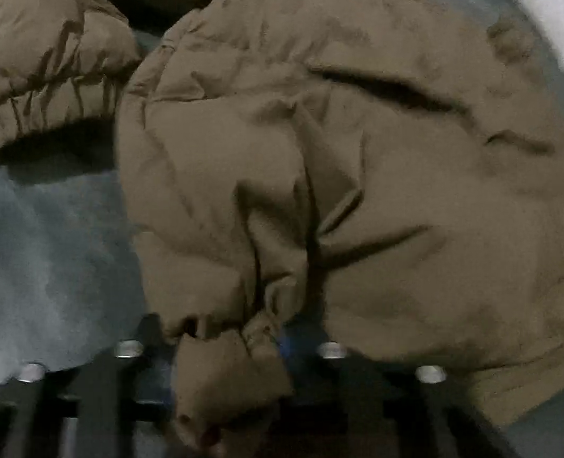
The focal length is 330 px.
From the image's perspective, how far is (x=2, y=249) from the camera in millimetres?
122

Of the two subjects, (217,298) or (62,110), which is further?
(62,110)

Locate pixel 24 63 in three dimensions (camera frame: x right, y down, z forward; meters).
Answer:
(-0.133, -0.088, 0.118)

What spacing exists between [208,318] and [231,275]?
0.015 meters

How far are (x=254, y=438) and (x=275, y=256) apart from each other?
57 mm

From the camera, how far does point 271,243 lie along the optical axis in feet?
0.346

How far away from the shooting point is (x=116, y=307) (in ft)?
0.435

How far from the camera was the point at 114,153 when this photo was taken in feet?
0.546

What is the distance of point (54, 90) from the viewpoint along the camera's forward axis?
13.4cm

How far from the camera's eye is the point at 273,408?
3.11 inches

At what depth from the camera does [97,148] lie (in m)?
0.164

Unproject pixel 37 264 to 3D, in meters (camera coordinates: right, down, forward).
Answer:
(-0.117, 0.019, 0.127)

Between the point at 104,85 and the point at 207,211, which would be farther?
the point at 104,85

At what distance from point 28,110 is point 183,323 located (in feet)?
0.472

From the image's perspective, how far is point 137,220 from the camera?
107 millimetres

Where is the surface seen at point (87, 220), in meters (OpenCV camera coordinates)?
(-0.097, -0.003, 0.145)

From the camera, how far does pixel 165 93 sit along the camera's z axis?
0.430 ft

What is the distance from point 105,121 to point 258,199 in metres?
0.135

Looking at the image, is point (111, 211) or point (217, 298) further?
point (111, 211)

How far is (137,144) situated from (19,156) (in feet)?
0.336
